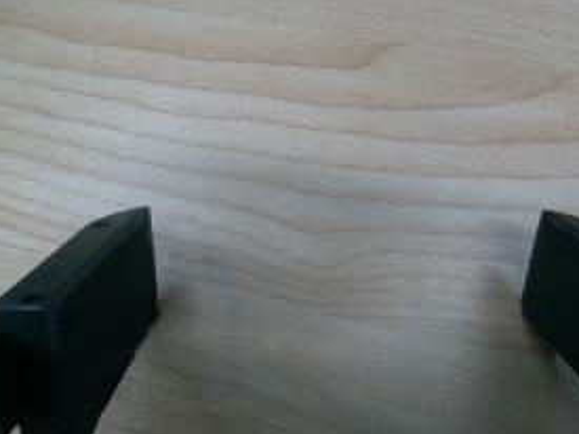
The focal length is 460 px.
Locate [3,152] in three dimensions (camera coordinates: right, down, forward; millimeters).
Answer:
(-77, -17, 122)

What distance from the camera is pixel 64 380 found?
6.1 centimetres

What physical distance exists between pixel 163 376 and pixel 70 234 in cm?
4.2

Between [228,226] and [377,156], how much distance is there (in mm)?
43

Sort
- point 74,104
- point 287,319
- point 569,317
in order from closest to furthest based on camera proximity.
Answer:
point 569,317, point 287,319, point 74,104

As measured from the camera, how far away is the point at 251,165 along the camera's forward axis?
0.391ft

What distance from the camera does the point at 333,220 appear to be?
4.40 inches

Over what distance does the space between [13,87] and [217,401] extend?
0.352 feet

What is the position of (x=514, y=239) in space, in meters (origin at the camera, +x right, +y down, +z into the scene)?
(0.054, 0.005, 0.109)

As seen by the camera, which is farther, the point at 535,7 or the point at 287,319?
the point at 535,7

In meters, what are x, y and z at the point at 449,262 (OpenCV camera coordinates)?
(0.037, 0.011, 0.107)

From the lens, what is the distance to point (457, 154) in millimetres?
120

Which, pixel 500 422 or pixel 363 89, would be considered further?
pixel 363 89

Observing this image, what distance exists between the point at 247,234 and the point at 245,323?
2.1 cm

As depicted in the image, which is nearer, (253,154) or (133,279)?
(133,279)

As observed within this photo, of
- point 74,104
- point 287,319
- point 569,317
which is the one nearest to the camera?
point 569,317

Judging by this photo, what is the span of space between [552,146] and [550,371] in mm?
59

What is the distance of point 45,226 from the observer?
0.368ft

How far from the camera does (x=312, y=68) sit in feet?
0.441

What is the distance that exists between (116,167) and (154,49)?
0.043m

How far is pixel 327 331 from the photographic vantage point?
0.327 feet

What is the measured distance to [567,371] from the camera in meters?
0.095

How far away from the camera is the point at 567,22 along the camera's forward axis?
0.142m
